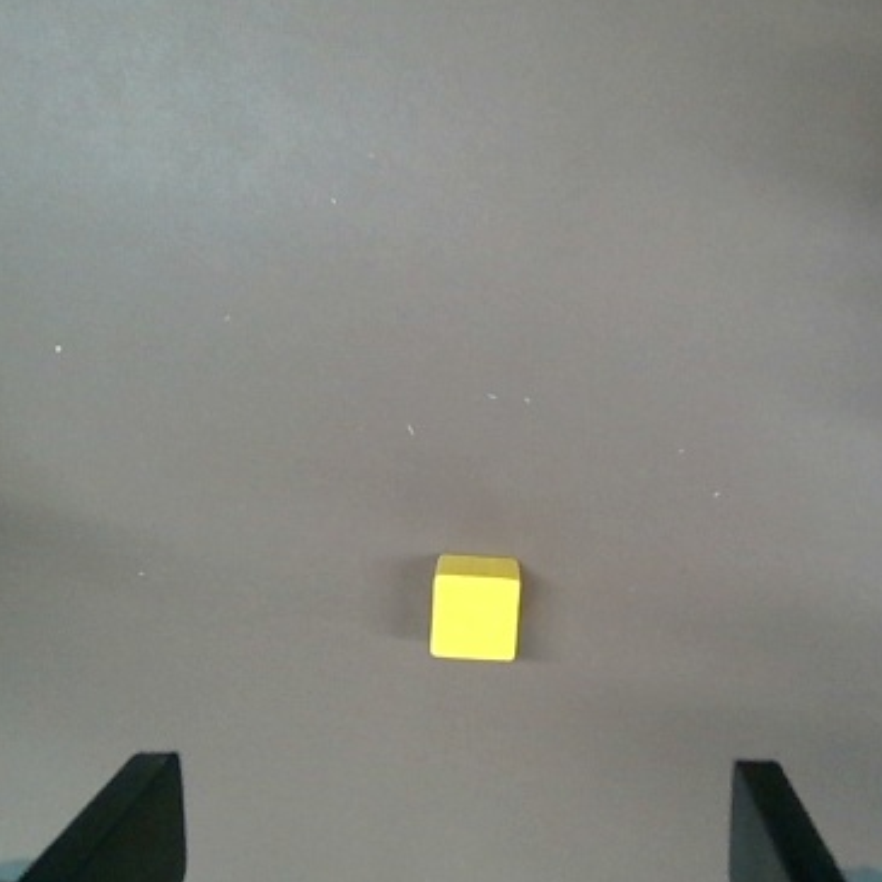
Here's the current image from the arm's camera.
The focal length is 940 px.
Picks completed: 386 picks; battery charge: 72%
> How big is the gap between the gripper tips and the yellow block at (474,607) in inches? Leave out the unit.
14.9
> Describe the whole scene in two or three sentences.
A single yellow block sits on a plain grey-brown surface scattered with a few tiny pale specks. Two dark gripper fingers reach in from the bottom left and bottom right corners, with the block lying ahead of them. Soft shadows fall across parts of the surface.
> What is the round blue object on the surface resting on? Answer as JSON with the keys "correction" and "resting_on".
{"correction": "The object is a yellow block with square faces, not a round blue object.", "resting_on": "a plain grey-brown surface"}
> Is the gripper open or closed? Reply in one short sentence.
The gripper is open.
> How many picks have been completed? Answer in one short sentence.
386 picks have been completed.
